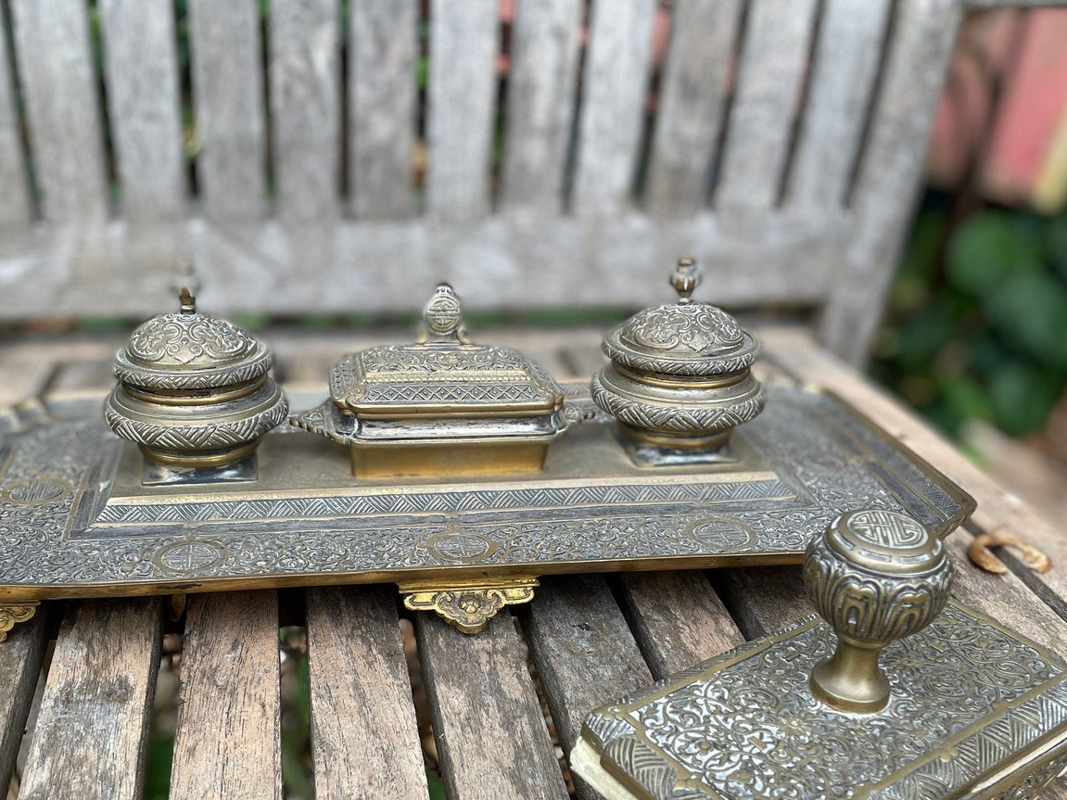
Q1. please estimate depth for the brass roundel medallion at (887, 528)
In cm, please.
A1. I'd estimate 43.4 cm.

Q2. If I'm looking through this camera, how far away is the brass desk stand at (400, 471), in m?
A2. That's 0.541 m.

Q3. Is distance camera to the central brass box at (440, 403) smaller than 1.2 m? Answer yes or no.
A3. yes

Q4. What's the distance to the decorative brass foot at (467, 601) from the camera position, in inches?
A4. I'd estimate 20.2 in.

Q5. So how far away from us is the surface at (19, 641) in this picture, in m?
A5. I'd estimate 0.504 m.

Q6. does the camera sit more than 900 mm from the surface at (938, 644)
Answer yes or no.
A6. no

